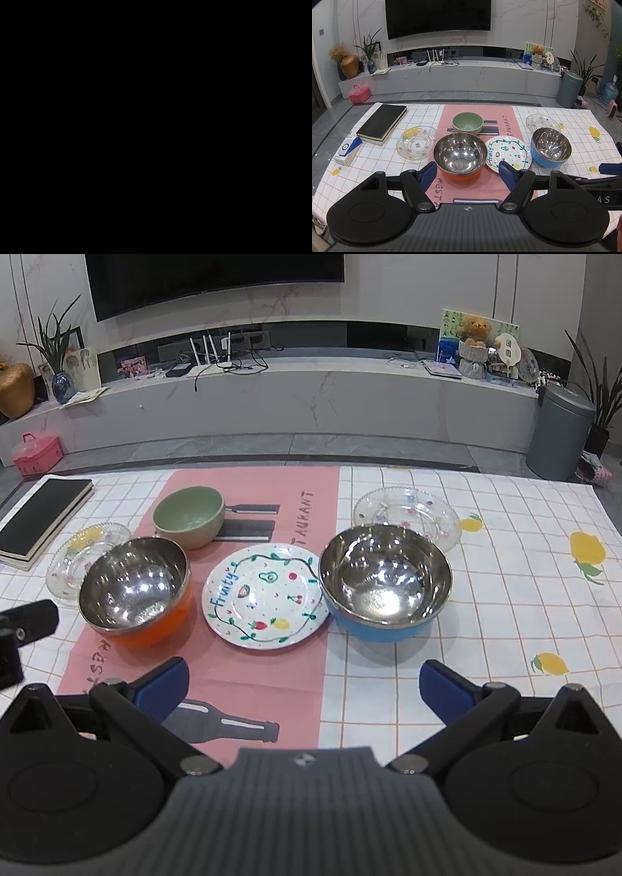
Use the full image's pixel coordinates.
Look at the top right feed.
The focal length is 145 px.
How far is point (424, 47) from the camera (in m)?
1.490
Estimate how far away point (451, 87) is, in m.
1.567
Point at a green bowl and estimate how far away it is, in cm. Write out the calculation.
Location: (467, 123)
Edge pixels: (452, 120), (482, 125)
Size in pixels = sqrt((482 - 452)**2 + (125 - 120)**2) = 30 px
Real size ~ 9.7 cm
Distance from the camera = focal length * real size / size in pixels = 145 * 9.7 / 30 = 46.9 cm
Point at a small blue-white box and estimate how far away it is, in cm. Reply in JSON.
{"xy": [348, 150], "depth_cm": 36.3}
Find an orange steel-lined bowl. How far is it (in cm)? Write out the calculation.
Location: (460, 155)
Edge pixels: (433, 156), (486, 156)
Size in pixels = 486 - 433 = 53 px
Real size ~ 12.2 cm
Distance from the camera = focal length * real size / size in pixels = 145 * 12.2 / 53 = 33.4 cm
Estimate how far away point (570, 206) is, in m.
0.049
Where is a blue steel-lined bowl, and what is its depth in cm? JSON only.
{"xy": [551, 148], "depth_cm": 36.8}
